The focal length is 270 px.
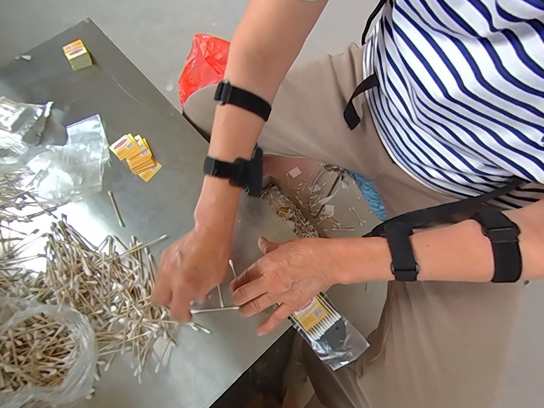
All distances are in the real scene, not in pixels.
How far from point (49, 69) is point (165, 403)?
2.185 ft

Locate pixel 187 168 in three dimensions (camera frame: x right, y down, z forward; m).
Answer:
(-0.153, -0.065, 0.482)

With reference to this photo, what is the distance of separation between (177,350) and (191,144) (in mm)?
341

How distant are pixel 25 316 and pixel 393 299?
52.3 cm

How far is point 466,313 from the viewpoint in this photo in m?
0.335

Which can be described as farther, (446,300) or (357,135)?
(357,135)

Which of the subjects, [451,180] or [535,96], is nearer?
[535,96]

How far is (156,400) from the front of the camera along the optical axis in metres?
0.357

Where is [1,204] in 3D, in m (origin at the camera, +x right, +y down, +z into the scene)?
(-0.466, 0.000, 0.461)

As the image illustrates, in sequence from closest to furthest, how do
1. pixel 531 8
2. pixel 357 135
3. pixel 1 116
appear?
1. pixel 531 8
2. pixel 357 135
3. pixel 1 116

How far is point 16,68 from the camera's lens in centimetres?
56.7

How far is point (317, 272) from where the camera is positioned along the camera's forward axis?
0.331m

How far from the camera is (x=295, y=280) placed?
1.104 feet

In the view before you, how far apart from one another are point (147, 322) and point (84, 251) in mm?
158

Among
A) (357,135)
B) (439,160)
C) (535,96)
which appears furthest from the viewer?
(357,135)

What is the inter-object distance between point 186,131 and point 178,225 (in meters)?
0.189

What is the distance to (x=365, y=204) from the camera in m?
0.924

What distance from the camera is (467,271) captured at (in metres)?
0.271

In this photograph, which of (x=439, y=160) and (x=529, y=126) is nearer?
(x=529, y=126)

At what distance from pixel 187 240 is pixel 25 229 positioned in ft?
1.044

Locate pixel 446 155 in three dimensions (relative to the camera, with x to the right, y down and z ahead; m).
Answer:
(0.199, -0.055, 0.304)

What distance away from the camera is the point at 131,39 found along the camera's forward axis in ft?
3.712

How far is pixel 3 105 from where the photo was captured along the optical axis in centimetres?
48.3
